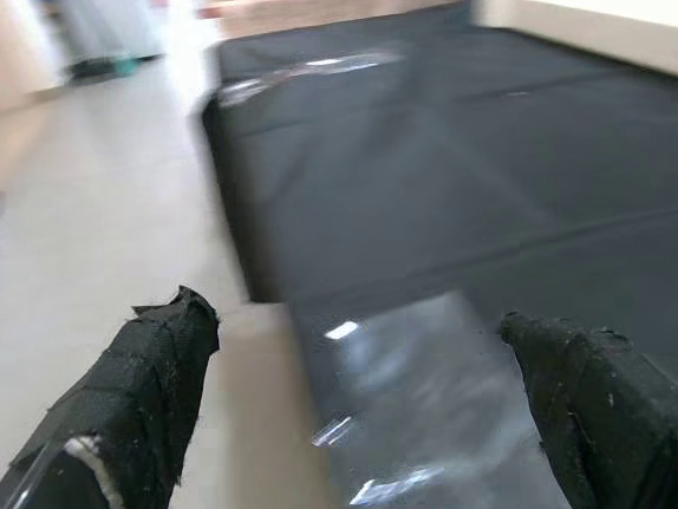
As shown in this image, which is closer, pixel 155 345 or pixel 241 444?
pixel 155 345

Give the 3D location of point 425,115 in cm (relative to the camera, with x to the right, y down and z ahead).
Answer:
(7.1, -11.5, 40.0)

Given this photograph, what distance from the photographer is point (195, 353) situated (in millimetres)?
88

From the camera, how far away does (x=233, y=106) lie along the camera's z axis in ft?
1.530

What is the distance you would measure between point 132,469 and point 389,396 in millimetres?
135

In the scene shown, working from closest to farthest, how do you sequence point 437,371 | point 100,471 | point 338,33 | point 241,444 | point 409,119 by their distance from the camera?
point 100,471, point 437,371, point 409,119, point 338,33, point 241,444

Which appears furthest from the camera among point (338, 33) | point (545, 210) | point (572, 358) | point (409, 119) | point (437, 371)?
point (338, 33)

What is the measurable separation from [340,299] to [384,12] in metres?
0.946

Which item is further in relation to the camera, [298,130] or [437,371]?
[298,130]

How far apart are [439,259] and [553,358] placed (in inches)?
6.73

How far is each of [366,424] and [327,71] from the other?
41.3cm

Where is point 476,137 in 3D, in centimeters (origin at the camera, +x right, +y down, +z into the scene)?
(10.3, -8.8, 36.3)

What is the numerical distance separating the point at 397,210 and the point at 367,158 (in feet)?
0.230

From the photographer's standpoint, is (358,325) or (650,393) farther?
(358,325)

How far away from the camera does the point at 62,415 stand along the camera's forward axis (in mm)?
61

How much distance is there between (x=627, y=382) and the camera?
2.67 inches

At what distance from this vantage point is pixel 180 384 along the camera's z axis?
80 millimetres

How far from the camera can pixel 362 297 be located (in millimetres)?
236

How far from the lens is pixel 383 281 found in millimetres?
243

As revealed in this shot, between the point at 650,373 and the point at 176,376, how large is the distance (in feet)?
0.236

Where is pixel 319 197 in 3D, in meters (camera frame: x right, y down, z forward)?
(-0.013, -0.036, 0.312)

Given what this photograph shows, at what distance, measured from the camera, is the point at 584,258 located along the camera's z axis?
0.246 m

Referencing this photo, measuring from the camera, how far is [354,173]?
1.092ft
